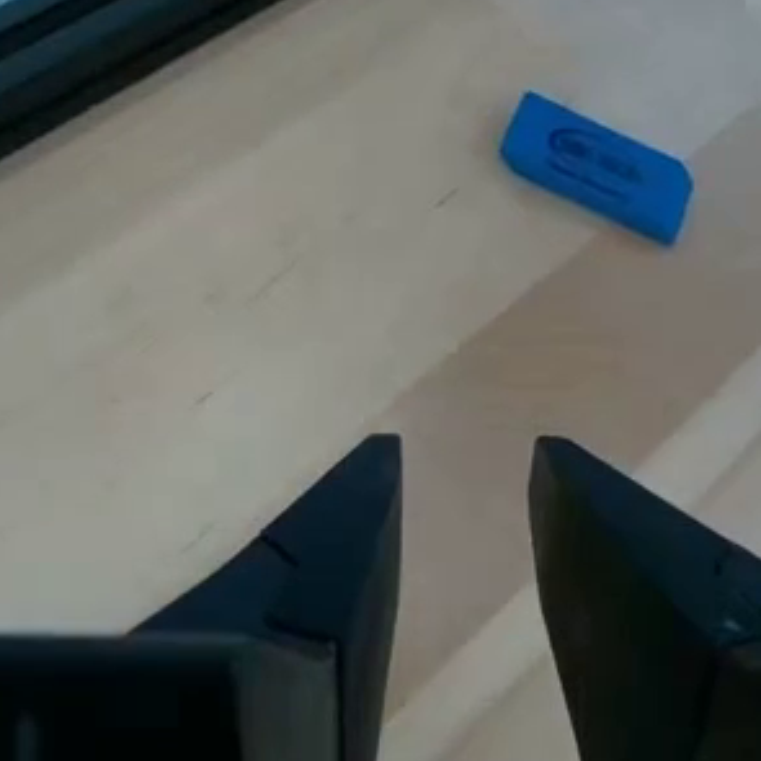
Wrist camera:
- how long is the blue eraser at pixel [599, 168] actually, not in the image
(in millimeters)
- I make the blue eraser at pixel [599, 168] about 47 mm.
